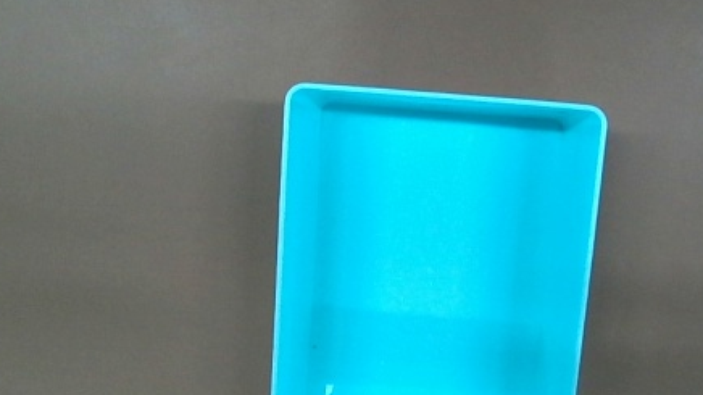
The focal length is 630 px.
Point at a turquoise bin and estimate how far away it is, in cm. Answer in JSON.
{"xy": [437, 212], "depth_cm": 57.8}
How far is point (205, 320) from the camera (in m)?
0.597
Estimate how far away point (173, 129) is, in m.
0.576
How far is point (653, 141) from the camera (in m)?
0.567
